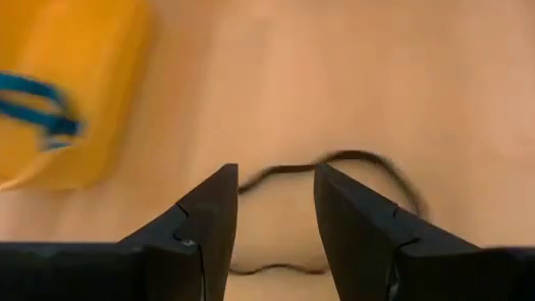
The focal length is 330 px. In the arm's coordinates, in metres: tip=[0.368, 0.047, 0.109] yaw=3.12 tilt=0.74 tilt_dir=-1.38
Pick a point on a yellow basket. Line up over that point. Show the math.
Yellow basket: at (36, 14)
Where the gripper would land: (299, 214)
Error right in the picture ≈ -0.236 m
Error up in the picture ≈ 0.186 m
Picture right, in the arm's axes = (cos(yaw), sin(yaw)) = (cos(3.12), sin(3.12)) = (-1.000, 0.022)
Picture up, in the arm's axes = (-sin(yaw), cos(yaw)) = (-0.022, -1.000)
Move = error right × picture right + error up × picture up = -0.236 × (-1.000, 0.022) + 0.186 × (-0.022, -1.000) = (0.232, -0.191) m
Target = tip + move = (0.368, 0.047) + (0.232, -0.191) = (0.600, -0.144) m
Distance to move = √(0.232² + (-0.191)²) = 0.301 m
Lined up before moving (within 0.02 m)? 0.301 ≥ 0.02, so no
